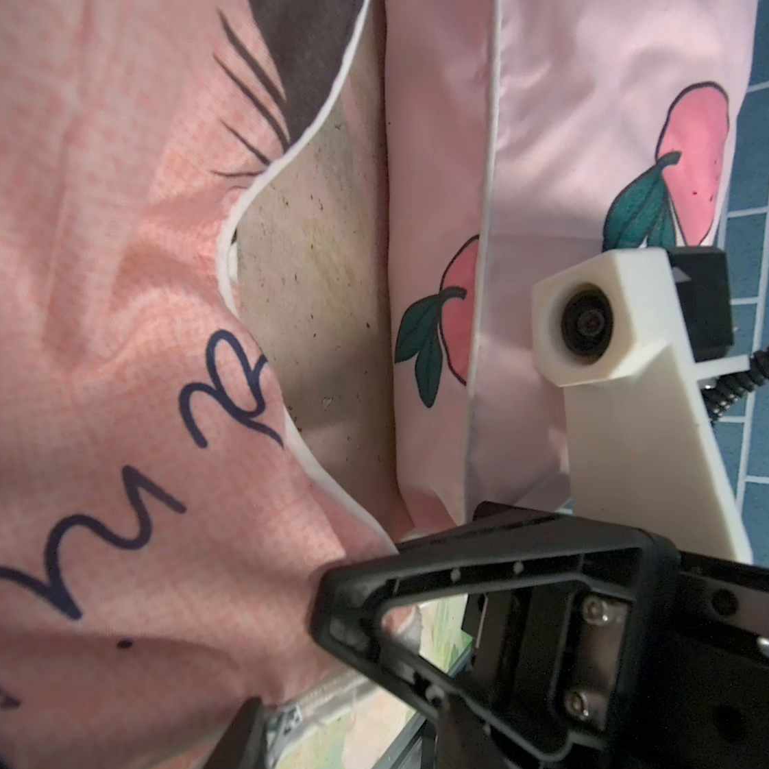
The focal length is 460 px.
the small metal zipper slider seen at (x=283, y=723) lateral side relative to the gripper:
left
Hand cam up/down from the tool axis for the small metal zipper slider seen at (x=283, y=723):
down
